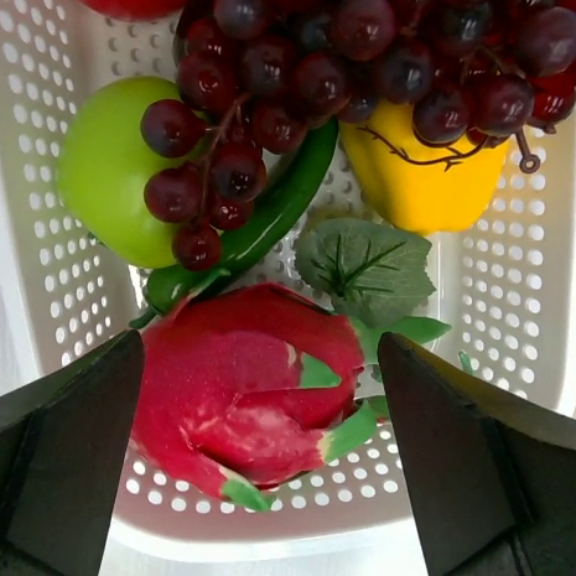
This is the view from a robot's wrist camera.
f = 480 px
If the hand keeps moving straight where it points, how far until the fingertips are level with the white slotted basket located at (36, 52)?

12.7 cm.

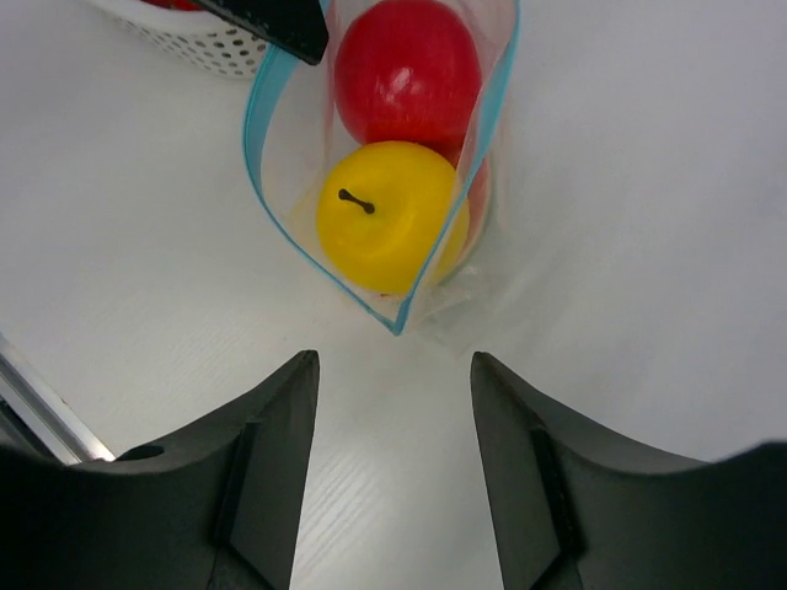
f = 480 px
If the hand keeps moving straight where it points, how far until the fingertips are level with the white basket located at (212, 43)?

22.7 cm.

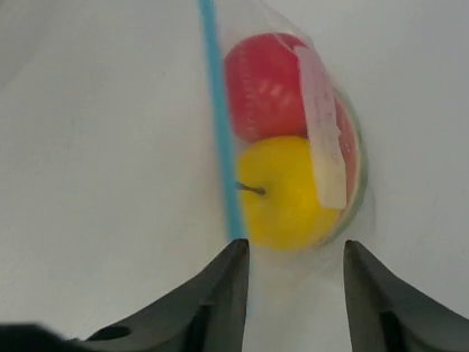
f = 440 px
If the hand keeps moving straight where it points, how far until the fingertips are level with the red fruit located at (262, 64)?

17.6 cm.

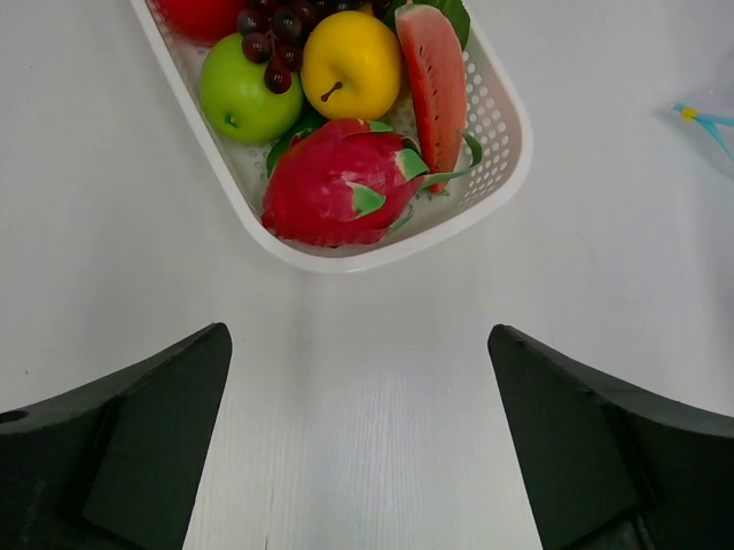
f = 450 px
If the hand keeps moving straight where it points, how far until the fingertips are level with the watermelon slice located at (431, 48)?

24.3 cm.

